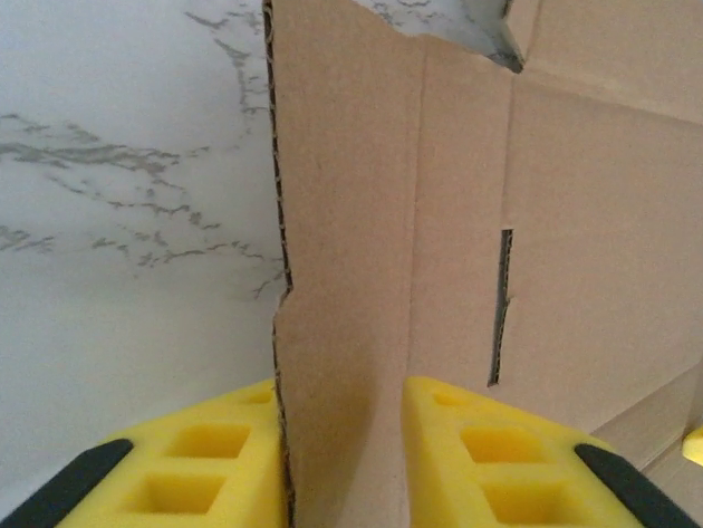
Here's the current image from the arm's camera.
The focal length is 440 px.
(1) If I'm looking through this camera, how far away is the spot at pixel column 203, row 260? Report lengths in centimeters.
Solution: 9.6 cm
(2) What's the camera depth reading for the spot at pixel column 151, row 262? Report lengths in centimeters.
Solution: 9.0 cm
(3) Which of these two is further from the camera: the spot at pixel column 455, row 363, the sheet at column 117, row 220?
Solution: The spot at pixel column 455, row 363
(4) Looking at this photo, is the spot at pixel column 88, row 495 or the spot at pixel column 574, row 171 farther from where the picture was taken?
Solution: The spot at pixel column 574, row 171
(5) Would you say the spot at pixel column 155, row 95 lies more than 3 cm from where the camera is?
Solution: Yes
(6) Let me know the depth of the spot at pixel column 79, row 408. Report lengths in centimeters.
Solution: 8.6 cm
(7) Taking depth into account, what's the distance between the spot at pixel column 79, row 408 and the sheet at column 117, row 220? Report lengths in centimeters.
Solution: 3.8 cm
